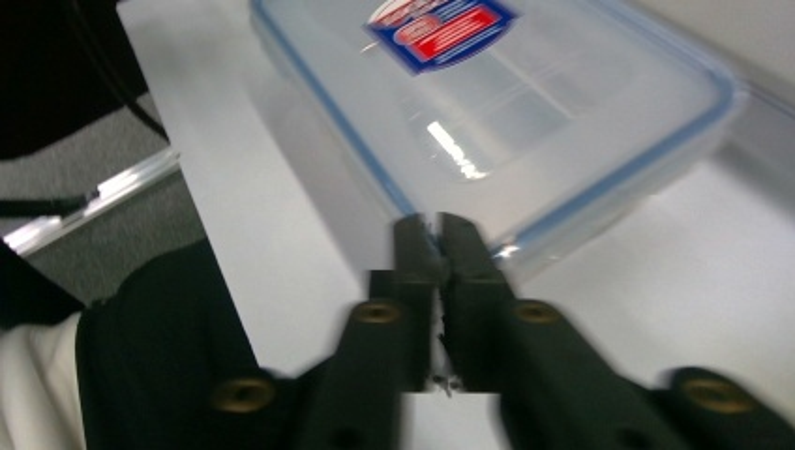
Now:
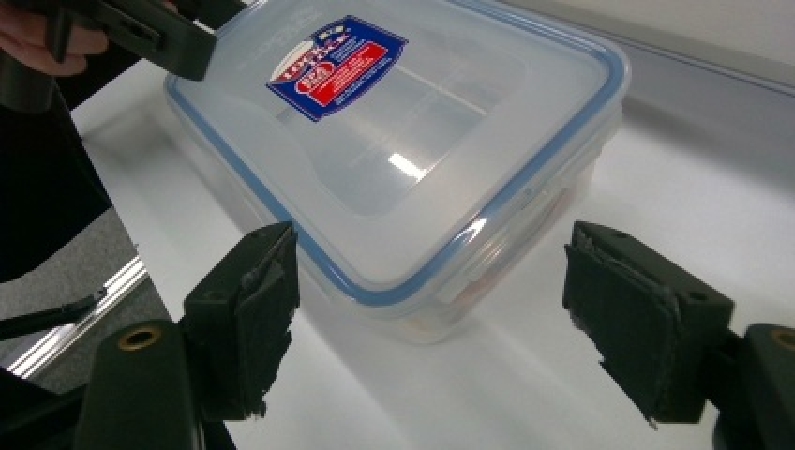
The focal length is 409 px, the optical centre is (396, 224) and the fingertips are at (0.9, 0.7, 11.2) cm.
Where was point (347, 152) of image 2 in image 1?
[437, 118]
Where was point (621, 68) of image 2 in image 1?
[731, 94]
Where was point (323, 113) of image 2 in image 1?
[421, 69]
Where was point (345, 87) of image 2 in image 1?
[448, 47]
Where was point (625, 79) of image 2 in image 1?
[732, 106]
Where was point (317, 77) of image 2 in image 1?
[419, 31]
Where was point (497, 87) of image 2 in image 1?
[598, 88]
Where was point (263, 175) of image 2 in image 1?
[352, 117]
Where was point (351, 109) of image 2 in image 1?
[445, 75]
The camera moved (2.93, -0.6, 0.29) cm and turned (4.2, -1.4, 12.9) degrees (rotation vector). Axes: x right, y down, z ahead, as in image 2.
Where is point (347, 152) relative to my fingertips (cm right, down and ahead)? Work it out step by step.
Same point in image 1: (437, 118)
Lens distortion: small
Without the rotation = (437, 118) rotated by (-4.2, 1.4, -12.9) degrees = (425, 142)
Disparity in x = 425 - 347 = 78 px
Pixels from centre = 425 - 396 = 29 px
Depth = (focal length × move right - pixels from centre × move ahead) / disparity = (409 × 2.93 - 29 × 0.29) / 78 = (1198.37 - 8.41) / 78 = 1189.96 / 78 = 15.3 cm
Right of the camera = (x - centre x) × depth / focal length = (347 - 396) × 15.3 / 409 = -1.8 cm
Down from the camera = (y - centre y) × depth / focal length = (152 - 224) × 15.3 / 409 = -2.7 cm
Offset = (right, down, depth) - fingertips = (-1.8, -2.7, 15.3) - (0.9, 0.7, 11.2) = (-2.7, -3.4, 4.1) cm
Is that point where the fingertips would close? no
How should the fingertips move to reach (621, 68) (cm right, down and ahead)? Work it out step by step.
Same point in image 1: (731, 94)
Lens distortion: small
Without the rotation = (731, 94) rotated by (-4.2, 1.4, -12.9) degrees = (704, 53)
Disparity in x = 704 - 621 = 83 px
Pixels from centre = 704 - 396 = 308 px
Depth = (focal length × move right - pixels from centre × move ahead) / disparity = (409 × 2.93 - 308 × 0.29) / 83 = (1198.37 - 89.32) / 83 = 1109.05 / 83 = 13.4 cm
Right of the camera = (x - centre x) × depth / focal length = (621 - 396) × 13.4 / 409 = 7.4 cm
Down from the camera = (y - centre y) × depth / focal length = (68 - 224) × 13.4 / 409 = -5.1 cm
Offset = (right, down, depth) - fingertips = (7.4, -5.1, 13.4) - (0.9, 0.7, 11.2) = (6.5, -5.8, 2.2) cm
Is that point where the fingertips would close? no
